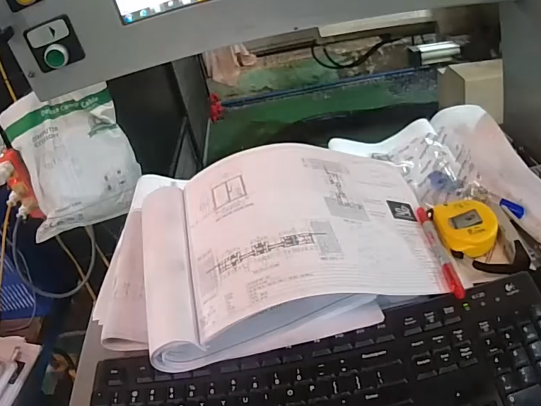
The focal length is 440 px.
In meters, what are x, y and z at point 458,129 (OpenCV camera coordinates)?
(0.265, -0.103, 0.568)

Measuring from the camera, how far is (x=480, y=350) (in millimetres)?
325

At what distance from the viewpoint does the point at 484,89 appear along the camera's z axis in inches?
51.11

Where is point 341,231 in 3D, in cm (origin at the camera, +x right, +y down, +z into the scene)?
(6.5, 2.6, 39.3)

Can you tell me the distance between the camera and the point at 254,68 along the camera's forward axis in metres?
3.914

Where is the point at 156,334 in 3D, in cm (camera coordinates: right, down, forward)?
(-9.4, 11.0, 34.4)

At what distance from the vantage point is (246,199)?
0.419 meters

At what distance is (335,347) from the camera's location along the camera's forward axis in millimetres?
363

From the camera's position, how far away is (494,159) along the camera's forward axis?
49.9 cm

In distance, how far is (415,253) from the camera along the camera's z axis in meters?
0.409

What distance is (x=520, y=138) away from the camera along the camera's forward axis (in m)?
0.541

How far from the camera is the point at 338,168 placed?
1.562 ft
